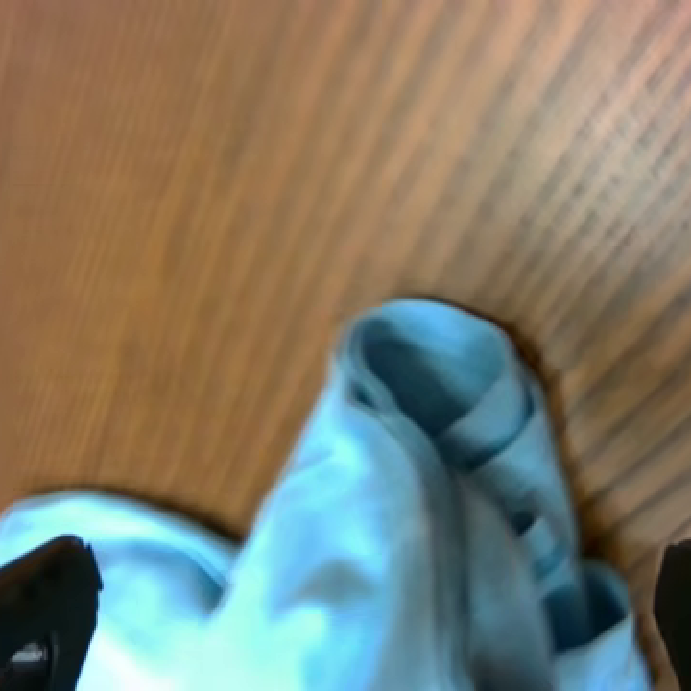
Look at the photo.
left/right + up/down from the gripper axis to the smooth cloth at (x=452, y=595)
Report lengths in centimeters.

In the gripper's frame, pointing the fingers straight at the smooth cloth at (x=452, y=595) calls for a shift of 1.6 centimeters to the right and 3.1 centimeters down.

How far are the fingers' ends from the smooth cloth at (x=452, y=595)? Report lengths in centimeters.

From the fingertips, the distance to the smooth cloth at (x=452, y=595) comes to 4.3 centimeters.

